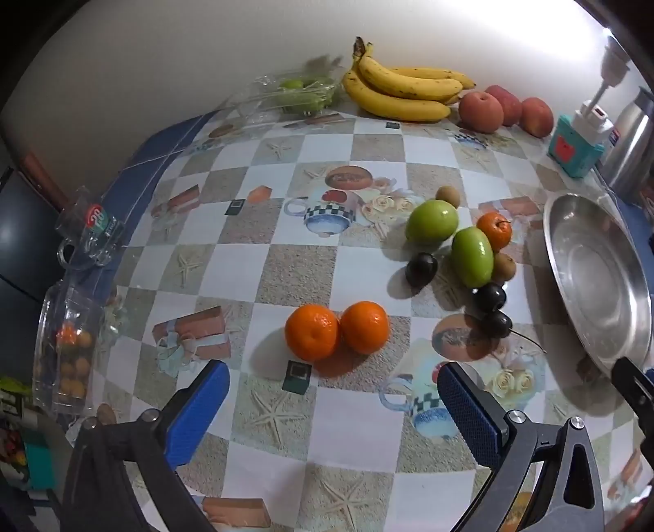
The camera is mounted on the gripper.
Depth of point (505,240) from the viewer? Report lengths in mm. 184
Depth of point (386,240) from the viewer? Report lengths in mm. 226
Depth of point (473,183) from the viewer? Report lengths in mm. 240
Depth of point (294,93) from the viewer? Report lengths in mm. 296
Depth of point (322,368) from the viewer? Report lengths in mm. 186
